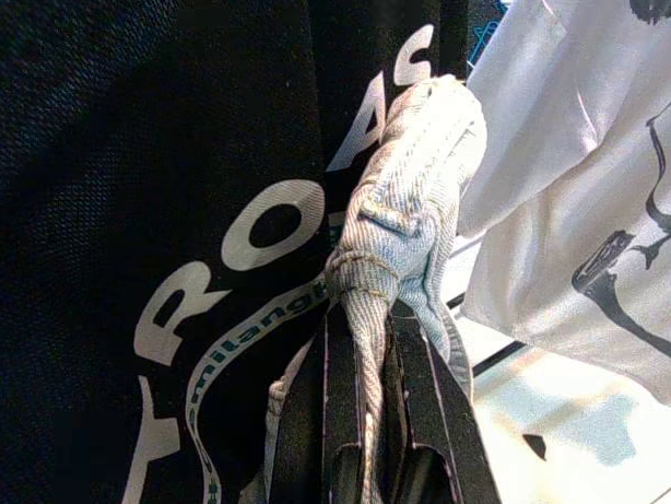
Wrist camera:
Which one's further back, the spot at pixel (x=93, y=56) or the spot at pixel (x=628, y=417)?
spot at pixel (x=628, y=417)
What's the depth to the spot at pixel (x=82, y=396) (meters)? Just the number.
0.098
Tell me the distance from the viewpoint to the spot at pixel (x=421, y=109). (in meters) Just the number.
0.115
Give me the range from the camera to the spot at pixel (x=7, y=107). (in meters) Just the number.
0.064
